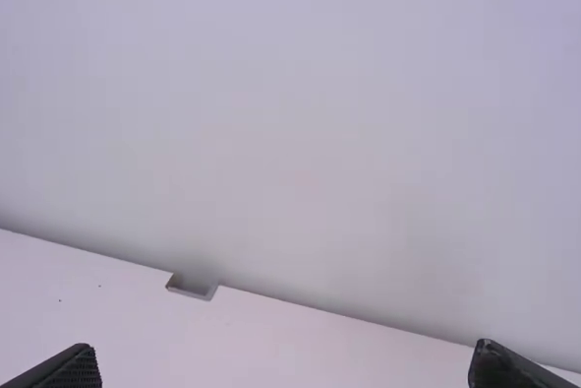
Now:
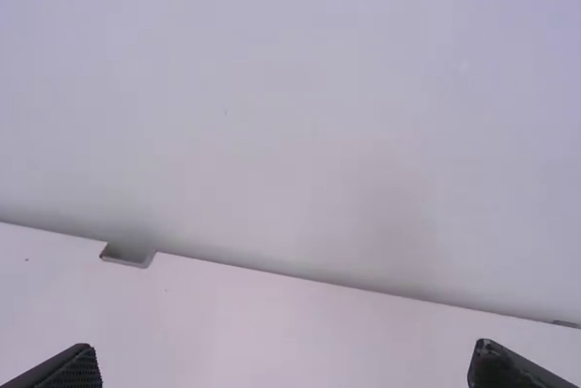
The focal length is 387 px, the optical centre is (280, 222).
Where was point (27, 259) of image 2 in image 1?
[100, 286]
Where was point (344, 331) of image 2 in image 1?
[406, 377]
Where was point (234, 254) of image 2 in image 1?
[293, 291]
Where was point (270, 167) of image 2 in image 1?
[338, 210]
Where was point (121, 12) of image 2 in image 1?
[211, 65]
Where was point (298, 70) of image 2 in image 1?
[374, 120]
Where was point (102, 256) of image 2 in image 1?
[168, 287]
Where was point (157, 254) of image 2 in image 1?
[220, 287]
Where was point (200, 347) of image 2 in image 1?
[263, 384]
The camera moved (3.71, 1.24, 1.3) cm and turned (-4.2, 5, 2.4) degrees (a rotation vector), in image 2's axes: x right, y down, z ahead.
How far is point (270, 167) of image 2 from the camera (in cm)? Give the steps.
In image 1: (338, 210)
Lens distortion: small
With the camera's turn undone = (338, 210) rotated by (4.2, -5, -2.4) degrees = (303, 180)
Disparity in x = 303 - 270 = 33 px
Pixels from centre = 303 - 280 = 23 px
Depth = (focal length * move right - pixels from centre * move ahead) / disparity = (387 * 3.71 - 23 * 1.3) / 33 = (1435.77 - 29.9) / 33 = 1405.87 / 33 = 42.6 cm
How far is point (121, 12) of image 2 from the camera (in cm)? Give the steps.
In image 1: (211, 65)
Lens distortion: small
With the camera's turn undone = (211, 65) rotated by (4.2, -5, -2.4) degrees = (165, 31)
Disparity in x = 165 - 121 = 44 px
Pixels from centre = 165 - 280 = -115 px
Depth = (focal length * move right - pixels from centre * move ahead) / disparity = (387 * 3.71 - (-115) * 1.3) / 44 = (1435.77 - (-149.5)) / 44 = 1585.27 / 44 = 36.0 cm
